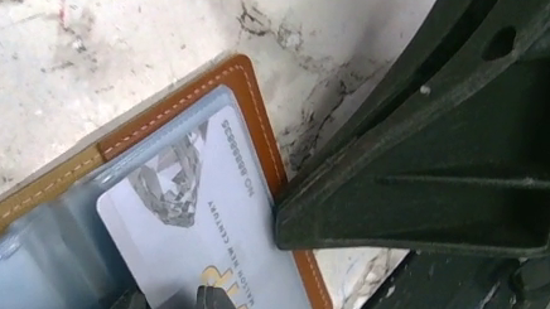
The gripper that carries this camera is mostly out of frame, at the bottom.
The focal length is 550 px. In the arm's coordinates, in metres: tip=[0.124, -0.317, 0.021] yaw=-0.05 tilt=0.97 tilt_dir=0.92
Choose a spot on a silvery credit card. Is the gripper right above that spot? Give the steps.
Silvery credit card: at (192, 230)
Where the gripper would land: (170, 297)
Gap right in the picture ≈ 0.007 m
Gap up in the picture ≈ 0.018 m
Picture right, in the arm's axes = (cos(yaw), sin(yaw)) = (cos(-0.05), sin(-0.05)) = (0.999, -0.050)
Picture up, in the arm's axes = (-sin(yaw), cos(yaw)) = (0.050, 0.999)
Move = gap right · picture right + gap up · picture up = 0.007 · (0.999, -0.050) + 0.018 · (0.050, 0.999) = (0.008, 0.018) m
Target = tip + move = (0.124, -0.317) + (0.008, 0.018) = (0.132, -0.299) m
Distance to move = √(0.008² + 0.018²) = 0.01970 m
Lined up (within 0.02 m)? 0.01970 < 0.02, so yes
